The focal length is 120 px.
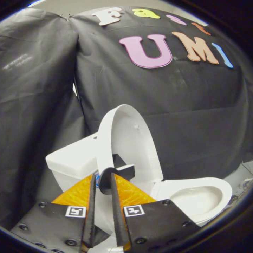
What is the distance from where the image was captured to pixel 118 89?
62.9 centimetres

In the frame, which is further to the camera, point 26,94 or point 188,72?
point 188,72

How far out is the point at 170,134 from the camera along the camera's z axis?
0.665m

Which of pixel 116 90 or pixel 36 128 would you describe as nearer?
pixel 36 128

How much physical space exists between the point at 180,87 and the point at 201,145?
1.444 feet

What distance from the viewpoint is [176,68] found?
56.7cm

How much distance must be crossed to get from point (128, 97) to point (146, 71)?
0.713ft

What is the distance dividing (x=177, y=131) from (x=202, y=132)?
7.73 inches

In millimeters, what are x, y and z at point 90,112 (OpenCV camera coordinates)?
(-204, -91, 633)

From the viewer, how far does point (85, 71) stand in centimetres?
58.6

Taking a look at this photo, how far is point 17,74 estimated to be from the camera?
243mm

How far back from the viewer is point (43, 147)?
1.141 ft

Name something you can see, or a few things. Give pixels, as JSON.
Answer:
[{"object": "black handle fitting", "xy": [106, 181]}, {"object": "open bowl", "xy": [198, 197]}, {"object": "cistern", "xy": [72, 161]}]

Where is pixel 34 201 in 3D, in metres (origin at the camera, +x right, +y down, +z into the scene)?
(-0.320, 0.322, 0.227)

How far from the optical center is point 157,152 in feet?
2.273

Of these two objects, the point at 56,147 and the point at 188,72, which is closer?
the point at 56,147

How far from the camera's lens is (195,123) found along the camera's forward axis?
0.637 metres

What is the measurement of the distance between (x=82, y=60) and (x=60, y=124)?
0.486 metres
